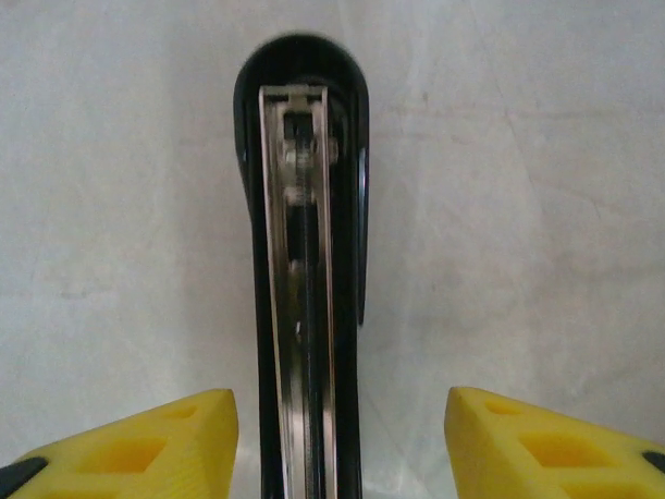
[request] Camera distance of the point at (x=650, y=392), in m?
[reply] 0.113 m
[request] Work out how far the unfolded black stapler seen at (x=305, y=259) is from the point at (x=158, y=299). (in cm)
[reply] 5.5 cm
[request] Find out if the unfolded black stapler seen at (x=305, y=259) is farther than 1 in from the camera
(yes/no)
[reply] Yes
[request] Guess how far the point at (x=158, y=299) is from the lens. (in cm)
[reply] 11.9 cm
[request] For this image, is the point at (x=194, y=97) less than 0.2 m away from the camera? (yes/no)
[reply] Yes
